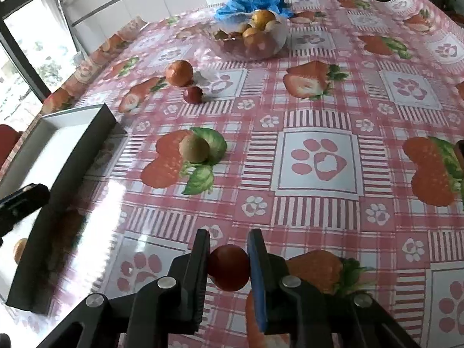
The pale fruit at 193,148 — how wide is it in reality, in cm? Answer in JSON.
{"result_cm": 2.9}

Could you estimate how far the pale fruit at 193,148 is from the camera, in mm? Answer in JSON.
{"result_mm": 213}

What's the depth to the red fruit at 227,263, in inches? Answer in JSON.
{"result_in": 4.2}

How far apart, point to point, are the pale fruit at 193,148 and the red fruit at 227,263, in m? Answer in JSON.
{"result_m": 0.129}

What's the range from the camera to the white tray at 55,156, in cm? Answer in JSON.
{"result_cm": 31.5}

